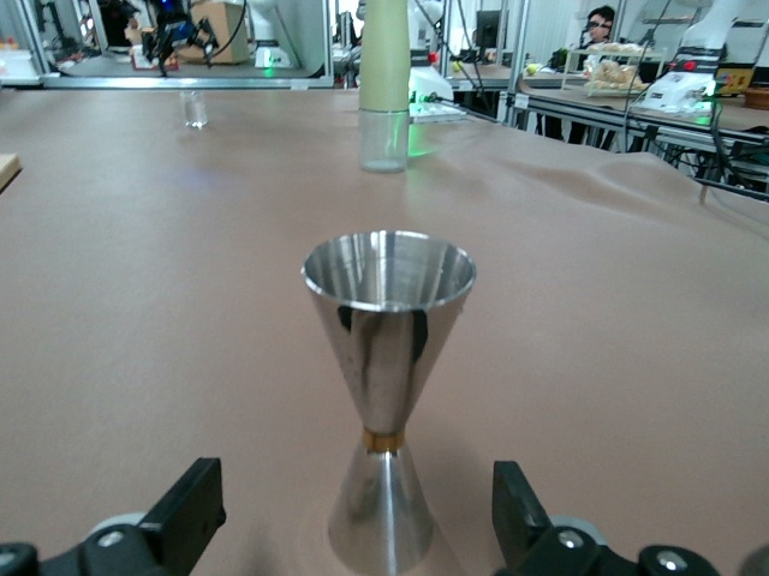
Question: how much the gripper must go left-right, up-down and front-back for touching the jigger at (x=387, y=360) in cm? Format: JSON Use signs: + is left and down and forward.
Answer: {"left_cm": -1.0, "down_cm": -4.6, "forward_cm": -2.9}

